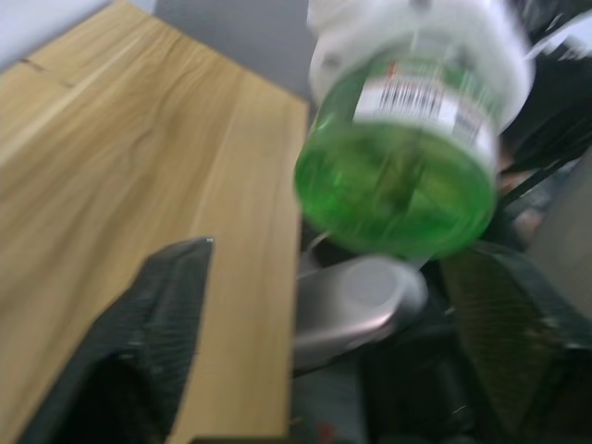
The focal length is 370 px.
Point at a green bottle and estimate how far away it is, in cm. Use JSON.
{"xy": [437, 143], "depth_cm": 7.6}
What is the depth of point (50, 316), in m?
0.202
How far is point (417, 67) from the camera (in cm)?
8.3
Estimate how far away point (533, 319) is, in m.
0.065
